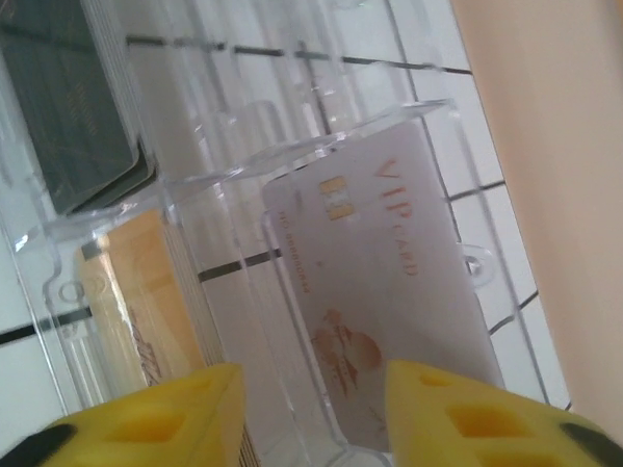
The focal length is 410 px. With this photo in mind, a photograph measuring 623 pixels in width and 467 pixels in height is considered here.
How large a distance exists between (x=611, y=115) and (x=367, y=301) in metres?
0.31

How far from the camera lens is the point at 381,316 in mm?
115

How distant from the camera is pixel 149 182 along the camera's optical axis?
0.341ft

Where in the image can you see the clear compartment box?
[234, 134]

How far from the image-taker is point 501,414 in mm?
69

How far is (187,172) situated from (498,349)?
0.25 meters

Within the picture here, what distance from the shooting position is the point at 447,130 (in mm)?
310

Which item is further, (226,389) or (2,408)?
(2,408)

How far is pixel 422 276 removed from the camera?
0.11 m

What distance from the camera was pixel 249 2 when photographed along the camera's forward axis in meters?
0.21

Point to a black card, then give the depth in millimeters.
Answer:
[72,94], 109 millimeters

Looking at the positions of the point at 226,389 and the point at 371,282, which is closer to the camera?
the point at 226,389

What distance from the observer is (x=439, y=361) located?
108 mm

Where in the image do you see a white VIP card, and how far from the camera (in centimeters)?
(380,280), 11.3 centimeters

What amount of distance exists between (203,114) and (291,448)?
0.15m

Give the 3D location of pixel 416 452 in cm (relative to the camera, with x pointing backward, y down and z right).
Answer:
(-7.0, 3.7, 1.8)

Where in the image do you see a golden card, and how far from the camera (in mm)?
[130, 291], 115 mm

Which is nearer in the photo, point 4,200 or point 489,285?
point 4,200

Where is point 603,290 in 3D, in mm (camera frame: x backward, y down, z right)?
(-340, 47, 242)

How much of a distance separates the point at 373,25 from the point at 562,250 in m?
0.24

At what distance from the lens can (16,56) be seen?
12.4cm
